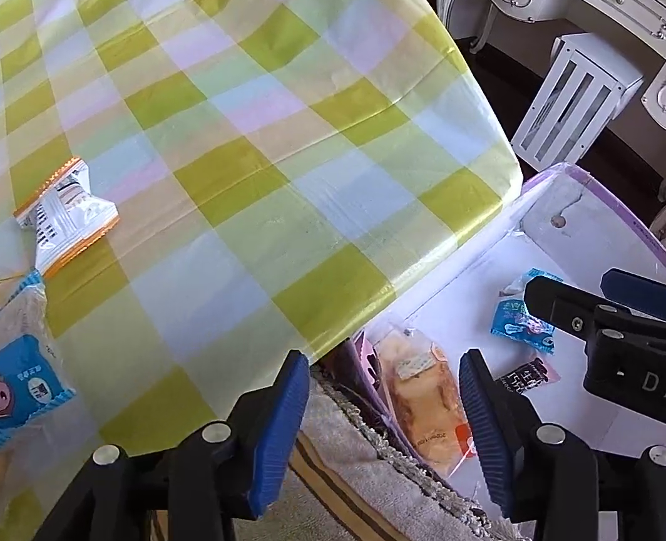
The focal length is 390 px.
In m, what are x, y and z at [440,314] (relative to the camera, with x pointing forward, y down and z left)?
(0.355, 0.042, -0.101)

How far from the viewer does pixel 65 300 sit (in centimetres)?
17.9

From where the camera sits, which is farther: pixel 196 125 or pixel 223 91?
pixel 223 91

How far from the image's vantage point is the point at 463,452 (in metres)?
0.226

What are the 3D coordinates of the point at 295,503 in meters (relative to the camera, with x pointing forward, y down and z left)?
(0.128, 0.088, 0.017)

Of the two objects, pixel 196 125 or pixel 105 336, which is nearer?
pixel 105 336

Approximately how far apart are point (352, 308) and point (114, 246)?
14.2cm

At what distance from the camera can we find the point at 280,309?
19.2 cm

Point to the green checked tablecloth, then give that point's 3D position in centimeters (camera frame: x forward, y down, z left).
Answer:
[208,56], at (29.2, -18.7, 11.6)

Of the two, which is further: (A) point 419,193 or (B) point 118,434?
(A) point 419,193

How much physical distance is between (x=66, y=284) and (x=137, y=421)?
0.296 feet

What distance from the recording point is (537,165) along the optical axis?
3.690 feet

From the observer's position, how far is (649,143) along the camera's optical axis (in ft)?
3.930

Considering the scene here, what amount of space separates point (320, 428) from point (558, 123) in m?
1.190

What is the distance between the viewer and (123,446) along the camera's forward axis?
14.8 cm

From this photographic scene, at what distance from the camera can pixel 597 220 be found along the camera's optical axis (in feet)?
1.103

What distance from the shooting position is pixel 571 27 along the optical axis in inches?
45.56

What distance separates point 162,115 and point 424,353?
10.67 inches
